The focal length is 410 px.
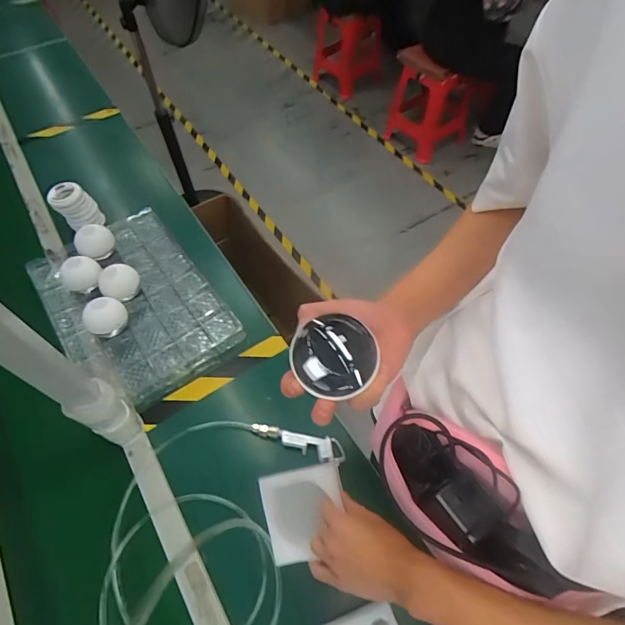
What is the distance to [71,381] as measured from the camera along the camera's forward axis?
1.795 feet

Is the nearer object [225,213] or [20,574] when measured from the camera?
[20,574]

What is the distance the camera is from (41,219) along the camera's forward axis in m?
1.065

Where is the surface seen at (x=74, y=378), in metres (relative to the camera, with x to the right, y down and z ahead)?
(-0.319, 0.089, 0.552)

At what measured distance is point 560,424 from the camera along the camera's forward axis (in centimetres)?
32.1

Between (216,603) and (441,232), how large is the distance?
1856mm

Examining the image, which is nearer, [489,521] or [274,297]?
[489,521]

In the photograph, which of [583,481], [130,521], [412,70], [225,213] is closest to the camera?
[583,481]

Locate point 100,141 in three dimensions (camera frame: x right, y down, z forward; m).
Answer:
(-0.663, -0.534, 1.282)

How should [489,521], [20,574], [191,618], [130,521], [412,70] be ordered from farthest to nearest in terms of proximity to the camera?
[412,70]
[20,574]
[130,521]
[191,618]
[489,521]

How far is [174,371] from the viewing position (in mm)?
787

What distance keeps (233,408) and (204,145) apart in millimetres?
2214

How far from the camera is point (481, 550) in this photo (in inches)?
14.86

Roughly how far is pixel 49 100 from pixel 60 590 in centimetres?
175.6

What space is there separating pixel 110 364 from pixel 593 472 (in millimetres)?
781

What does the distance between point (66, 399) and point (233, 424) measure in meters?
0.279

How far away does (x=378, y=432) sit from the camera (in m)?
0.495

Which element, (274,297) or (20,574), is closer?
(20,574)

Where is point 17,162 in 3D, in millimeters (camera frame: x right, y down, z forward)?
(-851, -432, 1184)

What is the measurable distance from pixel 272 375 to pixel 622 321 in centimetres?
61.4

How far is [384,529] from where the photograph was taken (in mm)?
456

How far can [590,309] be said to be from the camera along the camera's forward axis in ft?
0.952

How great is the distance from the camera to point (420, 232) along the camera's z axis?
2053 millimetres
